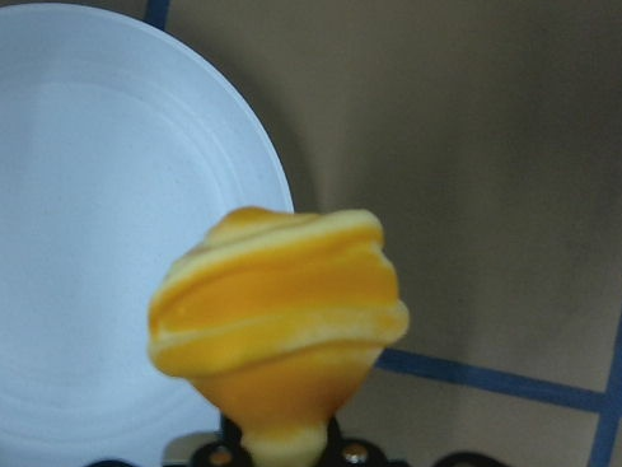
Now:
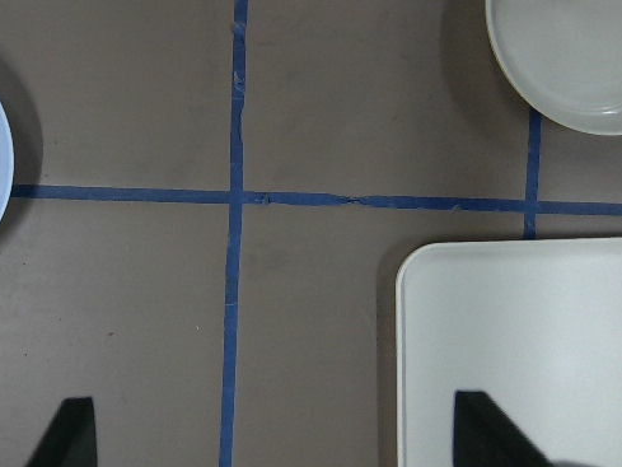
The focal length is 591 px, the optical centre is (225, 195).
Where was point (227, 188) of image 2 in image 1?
[601, 389]
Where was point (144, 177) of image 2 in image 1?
[471, 345]
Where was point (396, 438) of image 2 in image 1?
out of view
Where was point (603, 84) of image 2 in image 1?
out of view
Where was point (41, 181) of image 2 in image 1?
hidden
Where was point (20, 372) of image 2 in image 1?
out of view
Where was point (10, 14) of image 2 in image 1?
[309, 39]
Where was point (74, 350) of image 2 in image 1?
out of view
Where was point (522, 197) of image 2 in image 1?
out of view
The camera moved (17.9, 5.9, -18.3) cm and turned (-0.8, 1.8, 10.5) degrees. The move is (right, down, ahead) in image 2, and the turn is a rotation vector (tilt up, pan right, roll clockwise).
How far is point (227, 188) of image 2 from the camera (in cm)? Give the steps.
Match in image 1: (601, 389)
Lens distortion: small
Corrected for the turn = (601, 389) rotated by (0.8, -1.8, -10.5) degrees = (602, 308)
Shift in x = 602 - 227 = 375 px
Pixels from centre = 602 - 225 = 377 px
Depth = (focal length × move right - pixels from centre × move ahead) / shift = (591 × 17.9 - 377 × (-18.3)) / 375 = (10578.9 - (-6899.1)) / 375 = 17478 / 375 = 46.6 cm
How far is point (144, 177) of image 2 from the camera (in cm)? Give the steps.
Match in image 1: (471, 345)
Lens distortion: small
Corrected for the turn = (471, 345) rotated by (0.8, -1.8, -10.5) degrees = (471, 290)
Shift in x = 471 - 144 = 327 px
Pixels from centre = 471 - 225 = 246 px
Depth = (focal length × move right - pixels from centre × move ahead) / shift = (591 × 17.9 - 246 × (-18.3)) / 327 = (10578.9 - (-4501.8)) / 327 = 15080.7 / 327 = 46.1 cm
